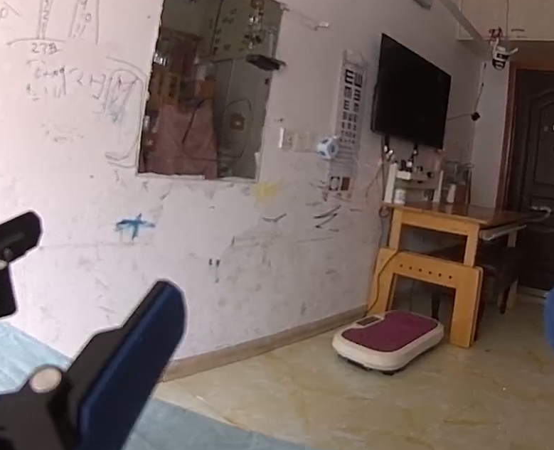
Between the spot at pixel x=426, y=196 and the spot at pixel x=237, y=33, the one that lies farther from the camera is the spot at pixel x=426, y=196.
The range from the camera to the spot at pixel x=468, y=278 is 2.1 meters.
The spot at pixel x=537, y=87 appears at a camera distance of 3.0 meters.
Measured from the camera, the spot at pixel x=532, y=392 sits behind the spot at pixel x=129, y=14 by 0.4 meters.
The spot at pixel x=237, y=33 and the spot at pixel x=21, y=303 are 1.2 meters apart.
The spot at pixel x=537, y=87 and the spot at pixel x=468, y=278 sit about 2.0 meters from each other.
